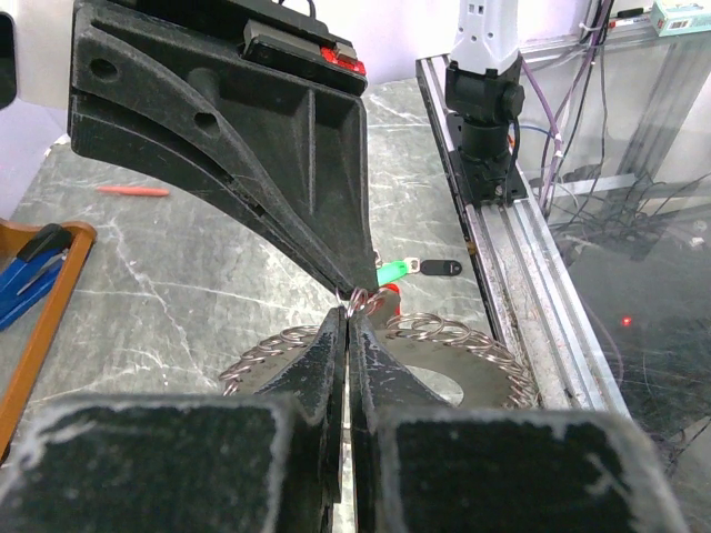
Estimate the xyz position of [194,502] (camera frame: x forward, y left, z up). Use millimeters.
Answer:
(30, 11, -16)

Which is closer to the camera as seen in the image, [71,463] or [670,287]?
[71,463]

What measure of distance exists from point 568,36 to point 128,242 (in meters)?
0.832

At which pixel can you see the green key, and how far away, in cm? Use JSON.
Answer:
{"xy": [391, 271], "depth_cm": 51.8}

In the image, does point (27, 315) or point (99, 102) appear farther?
point (27, 315)

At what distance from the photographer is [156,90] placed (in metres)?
0.133

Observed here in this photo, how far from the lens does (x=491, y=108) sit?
0.502 meters

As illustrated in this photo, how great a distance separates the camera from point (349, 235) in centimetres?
16.0

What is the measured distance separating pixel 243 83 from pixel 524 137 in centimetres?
58.5

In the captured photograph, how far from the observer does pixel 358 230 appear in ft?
0.534

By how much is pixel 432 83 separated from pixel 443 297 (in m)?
0.446

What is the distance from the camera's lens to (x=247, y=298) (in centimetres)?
53.8

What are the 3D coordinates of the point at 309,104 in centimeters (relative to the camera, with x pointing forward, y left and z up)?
(16.1, 1.7, 6.1)

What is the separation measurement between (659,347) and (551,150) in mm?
316

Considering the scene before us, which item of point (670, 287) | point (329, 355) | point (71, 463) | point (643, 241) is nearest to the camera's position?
point (71, 463)

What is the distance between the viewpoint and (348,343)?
12.3cm

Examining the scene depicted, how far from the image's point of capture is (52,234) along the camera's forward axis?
59.0cm

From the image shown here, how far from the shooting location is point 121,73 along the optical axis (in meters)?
0.130
